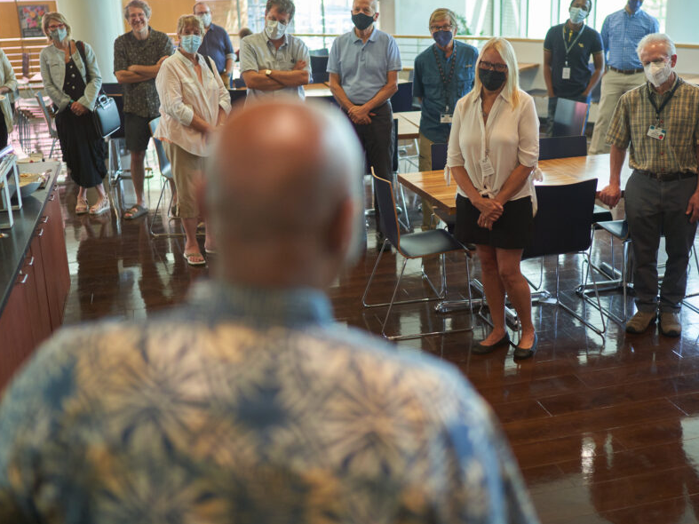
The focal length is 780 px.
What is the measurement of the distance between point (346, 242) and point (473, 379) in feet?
10.6

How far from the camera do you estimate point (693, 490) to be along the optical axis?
302 cm

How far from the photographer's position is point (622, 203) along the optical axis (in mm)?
7022

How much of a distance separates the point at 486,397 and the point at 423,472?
313cm

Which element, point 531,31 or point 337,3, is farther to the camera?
point 337,3

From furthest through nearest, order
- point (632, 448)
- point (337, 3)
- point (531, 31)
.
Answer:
point (337, 3) → point (531, 31) → point (632, 448)

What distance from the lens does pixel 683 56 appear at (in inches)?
352

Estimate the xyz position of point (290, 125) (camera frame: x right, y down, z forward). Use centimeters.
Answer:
(-6, -14, 82)

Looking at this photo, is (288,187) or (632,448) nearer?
(288,187)

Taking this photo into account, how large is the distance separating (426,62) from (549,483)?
3.75 meters

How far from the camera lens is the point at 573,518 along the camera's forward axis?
2891 mm

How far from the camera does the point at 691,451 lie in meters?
3.29

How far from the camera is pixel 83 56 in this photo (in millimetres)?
6449

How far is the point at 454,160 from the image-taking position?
392 centimetres

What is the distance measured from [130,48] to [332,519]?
6278 mm

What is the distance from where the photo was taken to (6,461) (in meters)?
0.82

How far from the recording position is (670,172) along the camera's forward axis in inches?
163

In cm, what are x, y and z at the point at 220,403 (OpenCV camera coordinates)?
(-13, 14, 78)

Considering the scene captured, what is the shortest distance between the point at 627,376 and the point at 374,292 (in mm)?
1797

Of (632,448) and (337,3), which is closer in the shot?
(632,448)

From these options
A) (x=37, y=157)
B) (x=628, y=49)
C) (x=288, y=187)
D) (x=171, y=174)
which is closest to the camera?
(x=288, y=187)

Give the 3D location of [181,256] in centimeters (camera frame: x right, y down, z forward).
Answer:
(-127, -4, 600)

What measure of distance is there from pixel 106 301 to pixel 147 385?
4571 mm
